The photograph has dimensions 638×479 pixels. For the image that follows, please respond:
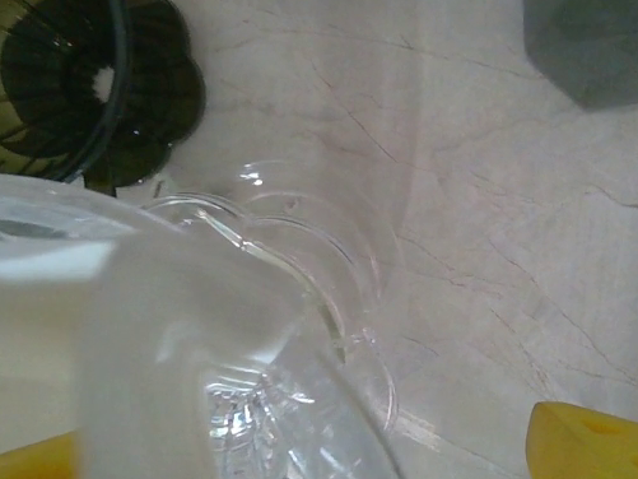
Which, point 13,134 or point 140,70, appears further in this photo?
point 140,70

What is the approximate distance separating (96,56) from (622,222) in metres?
0.257

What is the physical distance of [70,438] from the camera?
7.8 centimetres

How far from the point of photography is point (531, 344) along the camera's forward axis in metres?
0.235

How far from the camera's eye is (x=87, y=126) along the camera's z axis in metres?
0.230

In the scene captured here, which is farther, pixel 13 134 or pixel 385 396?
pixel 385 396

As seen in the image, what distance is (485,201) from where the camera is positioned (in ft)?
0.750

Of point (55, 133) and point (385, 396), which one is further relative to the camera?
point (385, 396)

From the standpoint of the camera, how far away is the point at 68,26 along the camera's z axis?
226mm

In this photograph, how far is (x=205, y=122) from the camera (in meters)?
0.242

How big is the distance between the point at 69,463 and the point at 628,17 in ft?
0.559

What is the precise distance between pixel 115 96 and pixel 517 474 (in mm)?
246

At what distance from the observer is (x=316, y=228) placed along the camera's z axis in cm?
24.2

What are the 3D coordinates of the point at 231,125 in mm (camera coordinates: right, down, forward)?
(-41, -54, 240)

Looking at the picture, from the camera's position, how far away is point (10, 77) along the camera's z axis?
0.221m

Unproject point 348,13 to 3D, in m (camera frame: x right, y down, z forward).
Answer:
(0.013, -0.102, 0.226)
